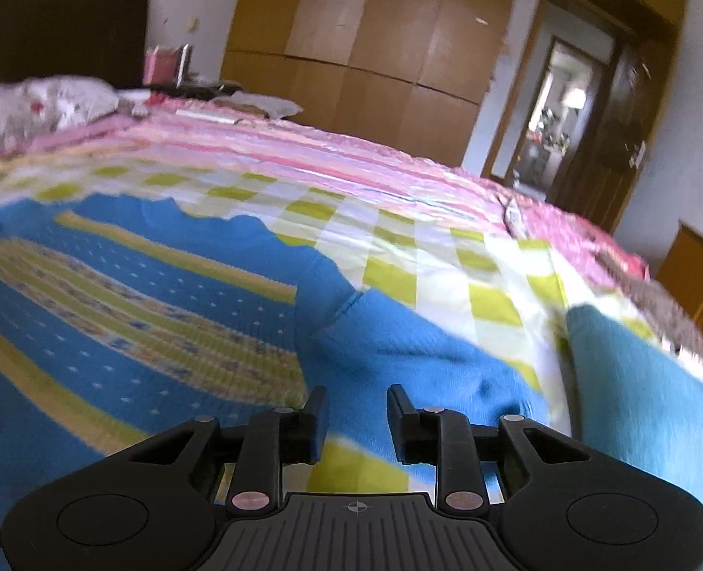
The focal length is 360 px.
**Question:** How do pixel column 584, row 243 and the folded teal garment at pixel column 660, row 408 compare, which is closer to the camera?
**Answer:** The folded teal garment at pixel column 660, row 408, by the look of it.

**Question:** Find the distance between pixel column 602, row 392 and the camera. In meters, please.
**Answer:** I'd say 0.214 meters.

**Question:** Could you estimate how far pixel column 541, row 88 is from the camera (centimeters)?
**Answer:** Close to 319.0 centimeters.

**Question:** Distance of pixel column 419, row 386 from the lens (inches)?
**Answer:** 8.3 inches or so.

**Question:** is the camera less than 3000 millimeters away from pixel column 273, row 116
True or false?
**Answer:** True

